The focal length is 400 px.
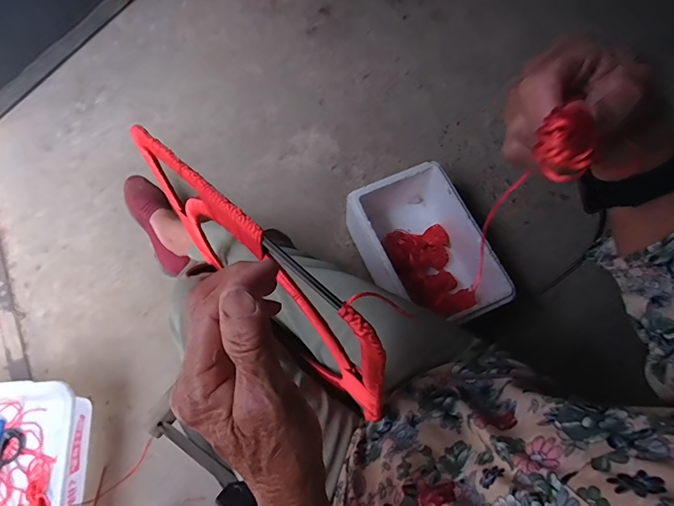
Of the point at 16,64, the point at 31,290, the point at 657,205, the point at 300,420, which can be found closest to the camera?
the point at 300,420

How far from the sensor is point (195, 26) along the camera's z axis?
3.942 feet

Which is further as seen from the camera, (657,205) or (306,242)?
(306,242)

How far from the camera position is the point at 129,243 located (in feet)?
3.035

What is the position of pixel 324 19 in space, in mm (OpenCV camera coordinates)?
(-38, -713, 1232)

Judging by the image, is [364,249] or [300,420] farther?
[364,249]

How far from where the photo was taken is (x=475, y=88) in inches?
43.71

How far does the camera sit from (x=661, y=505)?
18.6cm

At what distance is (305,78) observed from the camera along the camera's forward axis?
3.683ft

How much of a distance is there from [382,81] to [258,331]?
107.2 cm

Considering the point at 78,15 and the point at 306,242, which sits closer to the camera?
the point at 306,242

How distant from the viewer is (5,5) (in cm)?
96.4

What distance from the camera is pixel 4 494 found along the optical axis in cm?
74.4

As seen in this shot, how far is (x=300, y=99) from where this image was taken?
1.091m

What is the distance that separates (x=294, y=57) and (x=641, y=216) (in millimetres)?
1050

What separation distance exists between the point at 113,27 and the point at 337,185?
2.845ft

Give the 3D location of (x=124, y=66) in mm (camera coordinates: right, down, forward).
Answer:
(-588, -516, 1118)

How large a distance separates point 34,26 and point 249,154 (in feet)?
2.095

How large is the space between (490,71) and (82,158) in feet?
3.601

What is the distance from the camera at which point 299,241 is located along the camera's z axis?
100.4 cm

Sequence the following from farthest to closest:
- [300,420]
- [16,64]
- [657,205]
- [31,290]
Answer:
[16,64]
[31,290]
[657,205]
[300,420]

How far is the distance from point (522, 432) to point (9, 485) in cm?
91.9

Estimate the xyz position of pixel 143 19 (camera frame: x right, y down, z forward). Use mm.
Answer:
(-567, -683, 1184)
